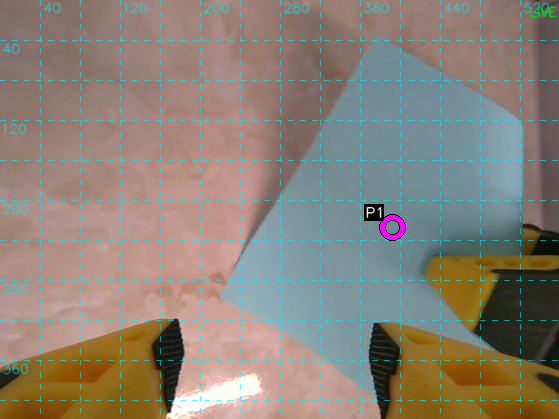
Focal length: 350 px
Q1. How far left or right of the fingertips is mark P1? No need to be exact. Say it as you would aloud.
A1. Right by seventy-one millimetres

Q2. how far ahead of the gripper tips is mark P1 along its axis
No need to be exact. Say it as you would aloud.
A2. One hundred sixteen millimetres

